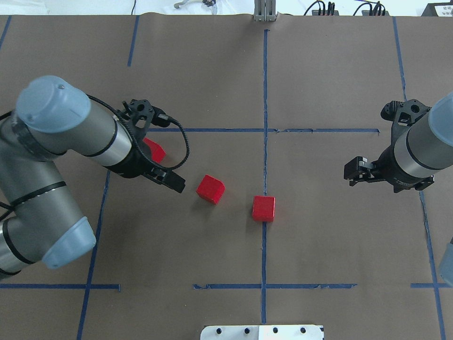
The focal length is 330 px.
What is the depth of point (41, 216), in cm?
46.0
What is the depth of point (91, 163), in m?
0.857
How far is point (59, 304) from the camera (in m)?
0.737
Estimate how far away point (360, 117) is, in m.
0.911
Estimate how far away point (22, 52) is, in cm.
98.3
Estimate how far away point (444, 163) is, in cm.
43.1
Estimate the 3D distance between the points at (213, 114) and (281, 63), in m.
0.256
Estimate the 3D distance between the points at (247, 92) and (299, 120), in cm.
16.9
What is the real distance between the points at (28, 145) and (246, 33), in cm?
73.3
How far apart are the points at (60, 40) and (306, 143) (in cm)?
80.0
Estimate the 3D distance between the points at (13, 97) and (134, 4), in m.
0.529
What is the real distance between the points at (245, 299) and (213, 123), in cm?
45.7
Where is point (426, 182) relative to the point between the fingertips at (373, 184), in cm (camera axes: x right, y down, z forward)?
6.7, -0.8, -8.8
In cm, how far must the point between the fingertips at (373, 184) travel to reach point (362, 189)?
17.4
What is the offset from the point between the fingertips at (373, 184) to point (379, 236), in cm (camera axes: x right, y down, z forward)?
5.5, 13.0, 12.8
